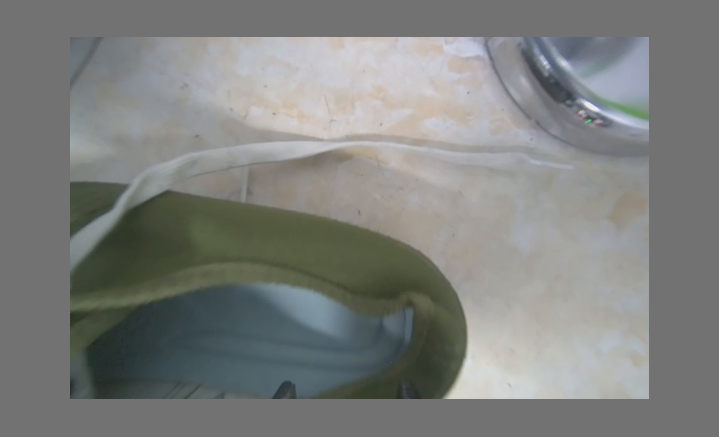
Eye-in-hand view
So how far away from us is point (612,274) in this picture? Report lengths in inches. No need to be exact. ~6 inches
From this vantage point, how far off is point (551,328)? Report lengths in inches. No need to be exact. ~6 inches
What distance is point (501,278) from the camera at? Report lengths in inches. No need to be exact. ~6 inches
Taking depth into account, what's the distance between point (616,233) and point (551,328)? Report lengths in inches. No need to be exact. ~2 inches
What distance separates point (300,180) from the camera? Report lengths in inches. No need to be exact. ~6 inches
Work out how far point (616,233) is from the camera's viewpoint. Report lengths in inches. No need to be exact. ~6 inches
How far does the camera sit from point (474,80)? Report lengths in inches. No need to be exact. ~6 inches
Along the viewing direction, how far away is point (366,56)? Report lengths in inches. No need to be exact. ~6 inches
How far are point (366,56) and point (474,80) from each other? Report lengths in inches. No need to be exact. ~2 inches
